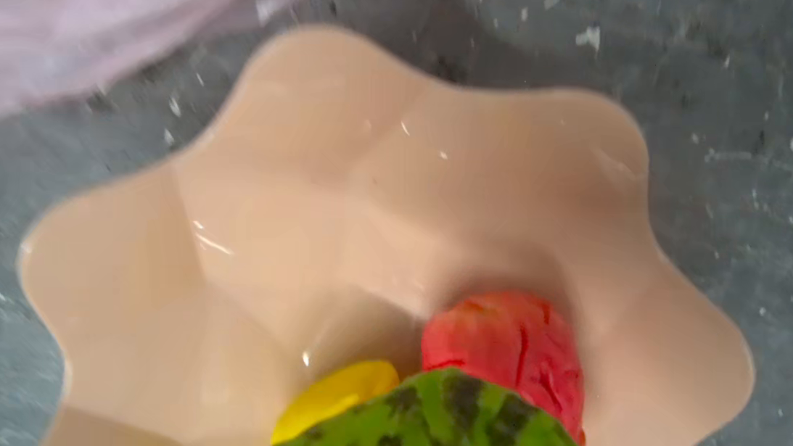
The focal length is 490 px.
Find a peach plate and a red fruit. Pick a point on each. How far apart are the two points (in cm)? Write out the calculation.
Peach plate: at (371, 191), depth ≈ 20.0 cm
Red fruit: at (502, 336), depth ≈ 16.9 cm
Difference across the image ≈ 7.1 cm
Depth difference = 20.0 - 16.9 = 3.1 cm
Straight-line distance = sqrt(difference across the image^2 + depth difference^2) = sqrt(7.1^2 + 3.1^2) = 7.7 cm
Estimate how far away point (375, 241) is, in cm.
21.3
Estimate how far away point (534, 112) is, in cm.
16.0
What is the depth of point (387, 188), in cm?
19.8
